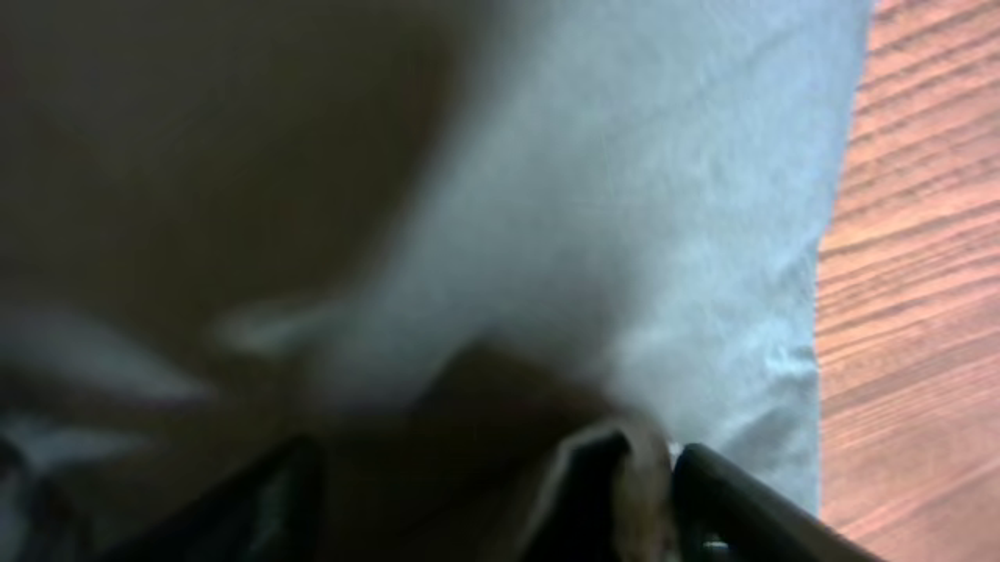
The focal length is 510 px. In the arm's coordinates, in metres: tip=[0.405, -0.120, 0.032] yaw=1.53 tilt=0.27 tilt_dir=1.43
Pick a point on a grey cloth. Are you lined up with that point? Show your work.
Grey cloth: pixel (519, 177)
Going straight down, the gripper lands at: (460, 351)
Error right in the image ≈ 0.015 m
Error up in the image ≈ 0.043 m
Image right, in the arm's axes = (cos(yaw), sin(yaw)) = (cos(1.53), sin(1.53)) = (0.041, 0.999)
Image up, in the arm's axes = (-sin(yaw), cos(yaw)) = (-0.999, 0.041)
Move = error right × image right + error up × image up = 0.015 × (0.041, 0.999) + 0.043 × (-0.999, 0.041) = (-0.042, 0.017) m
Goal = tip + move = (0.405, -0.120) + (-0.042, 0.017) = (0.363, -0.103) m
Length of the move = √((-0.042)² + 0.017²) = 0.045 m
Lined up (within 0.02 m)? 0.045 ≥ 0.02, so no
